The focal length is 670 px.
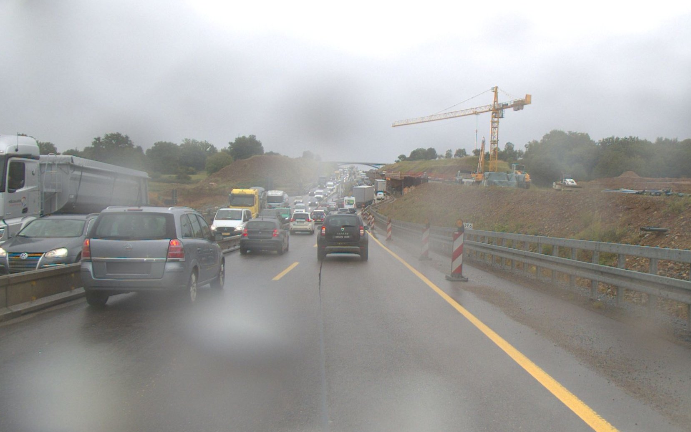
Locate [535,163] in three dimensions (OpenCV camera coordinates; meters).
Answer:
(4.80, -1.27, 16.86)

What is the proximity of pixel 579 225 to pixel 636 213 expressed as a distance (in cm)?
465

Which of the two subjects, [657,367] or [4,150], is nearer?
[657,367]

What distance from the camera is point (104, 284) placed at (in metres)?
10.2

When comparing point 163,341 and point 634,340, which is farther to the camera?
point 163,341

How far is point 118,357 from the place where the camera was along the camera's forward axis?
1009 centimetres

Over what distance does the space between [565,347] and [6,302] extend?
7652mm

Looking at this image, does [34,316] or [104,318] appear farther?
[34,316]

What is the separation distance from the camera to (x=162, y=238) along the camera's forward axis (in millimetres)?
10253

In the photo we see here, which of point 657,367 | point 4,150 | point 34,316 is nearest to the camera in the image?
point 657,367

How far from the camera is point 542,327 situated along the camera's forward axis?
32.0 ft

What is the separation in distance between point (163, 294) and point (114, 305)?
72cm

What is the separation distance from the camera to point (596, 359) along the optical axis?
7.45 metres

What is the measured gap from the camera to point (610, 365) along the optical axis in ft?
23.6

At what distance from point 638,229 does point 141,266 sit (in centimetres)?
2302

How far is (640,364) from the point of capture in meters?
7.26

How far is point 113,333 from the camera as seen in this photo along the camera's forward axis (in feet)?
33.2

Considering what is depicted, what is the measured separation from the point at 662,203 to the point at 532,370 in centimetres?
2484

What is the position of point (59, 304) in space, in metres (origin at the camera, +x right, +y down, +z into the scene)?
(-4.65, 1.38, 11.13)

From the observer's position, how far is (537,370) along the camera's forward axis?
690 centimetres

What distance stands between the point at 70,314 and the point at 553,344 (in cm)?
697

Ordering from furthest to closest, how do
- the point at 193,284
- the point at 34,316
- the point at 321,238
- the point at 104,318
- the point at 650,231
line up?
the point at 650,231
the point at 321,238
the point at 34,316
the point at 193,284
the point at 104,318

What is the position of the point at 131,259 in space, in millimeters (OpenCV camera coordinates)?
(-3204, 618, 10192)
